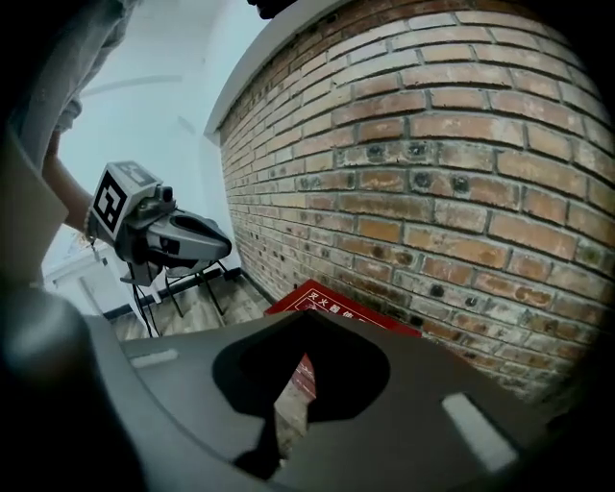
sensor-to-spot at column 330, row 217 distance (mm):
446
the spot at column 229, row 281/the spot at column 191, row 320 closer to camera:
spot at column 191, row 320
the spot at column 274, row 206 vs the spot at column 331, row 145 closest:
spot at column 331, row 145
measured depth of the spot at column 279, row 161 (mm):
547
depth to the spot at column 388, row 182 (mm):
293
